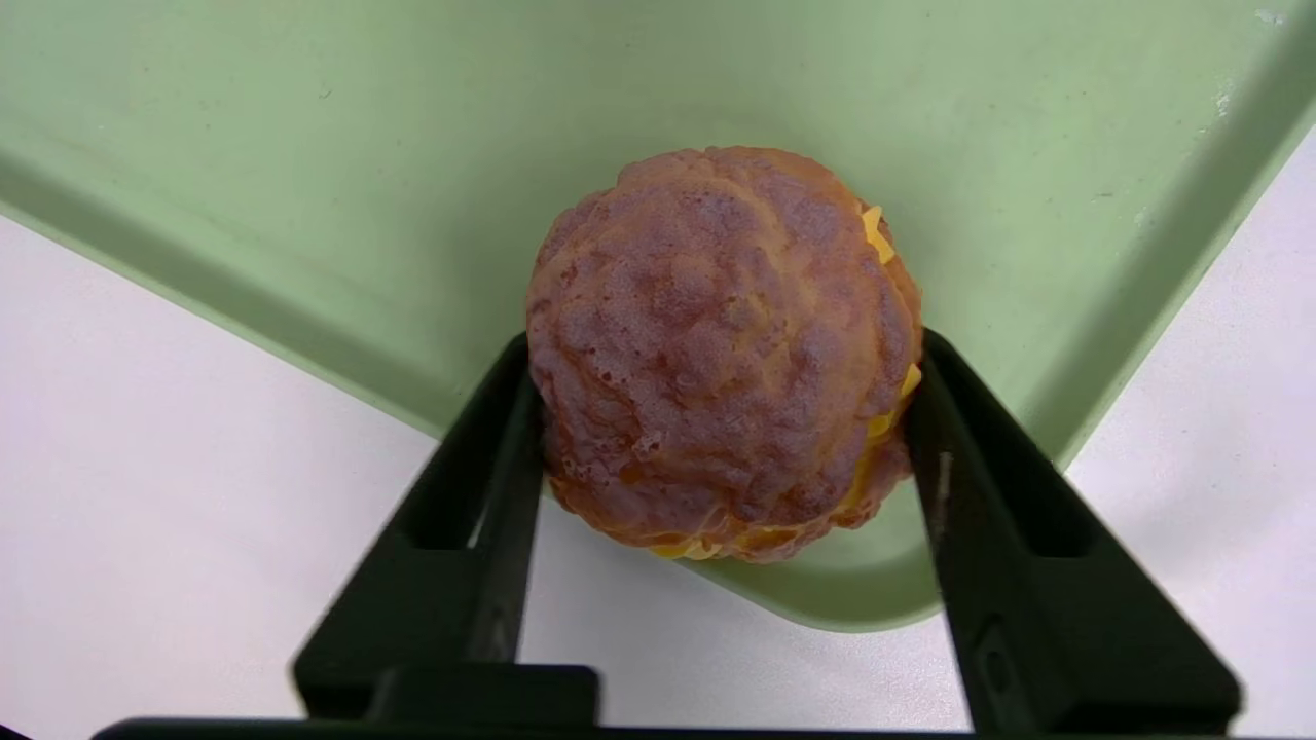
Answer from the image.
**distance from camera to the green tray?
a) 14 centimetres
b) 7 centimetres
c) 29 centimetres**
a) 14 centimetres

